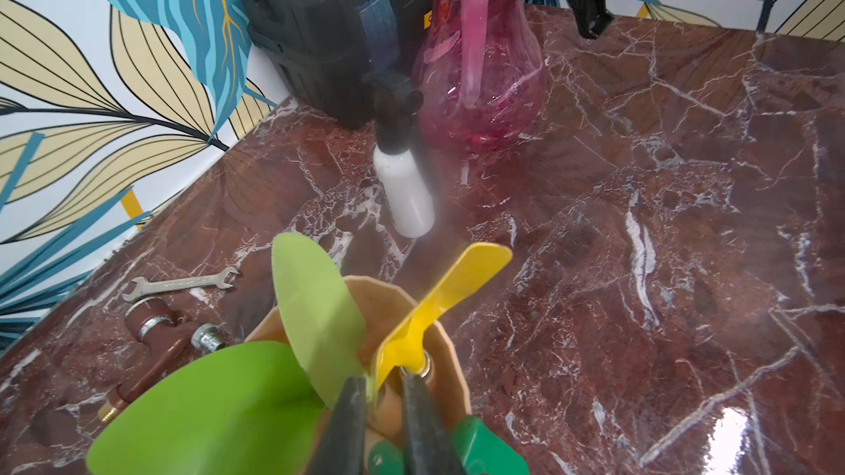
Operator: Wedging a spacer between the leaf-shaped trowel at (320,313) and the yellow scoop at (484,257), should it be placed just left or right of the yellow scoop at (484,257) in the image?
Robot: left
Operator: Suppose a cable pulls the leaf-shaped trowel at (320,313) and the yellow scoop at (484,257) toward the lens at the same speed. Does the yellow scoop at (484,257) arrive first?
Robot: yes
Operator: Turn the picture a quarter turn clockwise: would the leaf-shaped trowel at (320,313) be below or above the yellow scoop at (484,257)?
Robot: above
